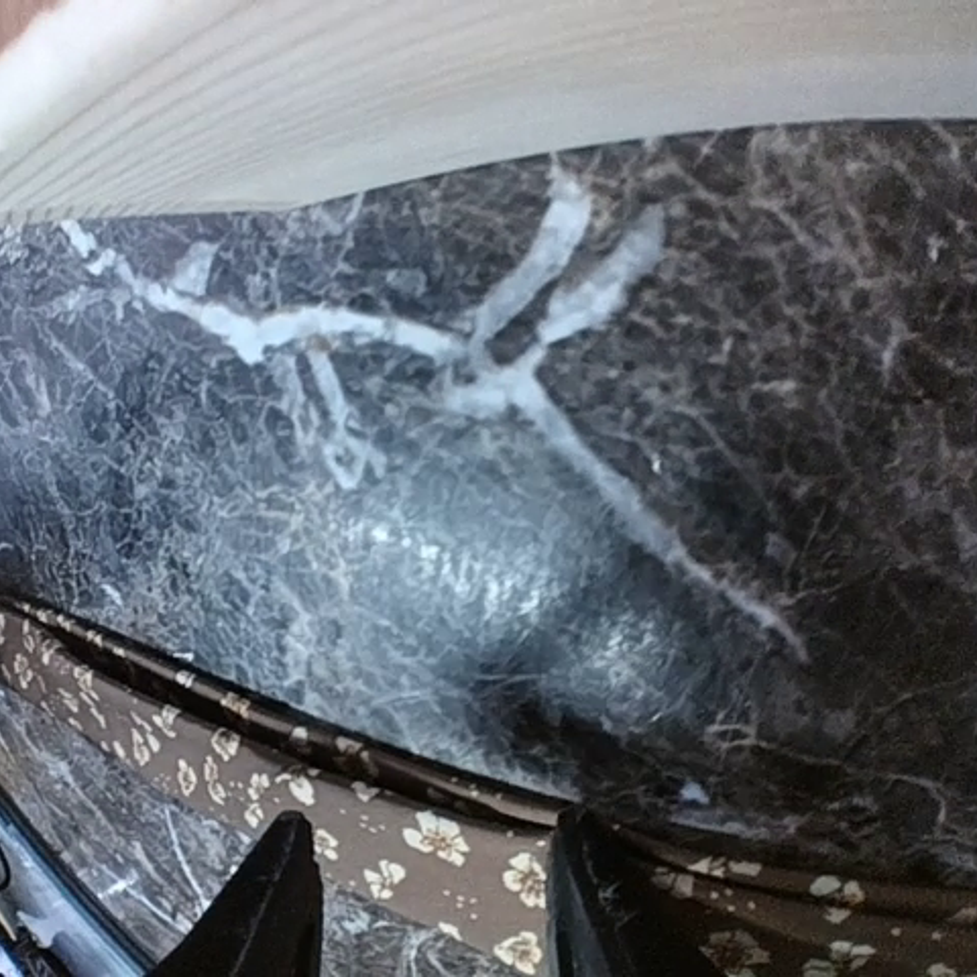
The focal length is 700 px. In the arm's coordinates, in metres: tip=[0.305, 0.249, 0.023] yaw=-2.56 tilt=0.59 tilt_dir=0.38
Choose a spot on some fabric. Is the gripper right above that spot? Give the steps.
Fabric: pixel (440, 843)
Where the gripper would land: (463, 812)
Error right in the picture ≈ -0.003 m
Error up in the picture ≈ -0.009 m
Picture right, in the arm's axes = (cos(yaw), sin(yaw)) = (cos(-2.56), sin(-2.56)) = (-0.836, -0.549)
Picture up, in the arm's axes = (-sin(yaw), cos(yaw)) = (0.549, -0.836)
Move = error right × picture right + error up × picture up = -0.003 × (-0.836, -0.549) + (-0.009) × (0.549, -0.836) = (-0.002, 0.009) m
Goal = tip + move = (0.305, 0.249) + (-0.002, 0.009) = (0.303, 0.258) m
Distance to move = √((-0.002)² + 0.009²) = 0.009 m
Lined up (within 0.02 m)? 0.009 < 0.02, so yes
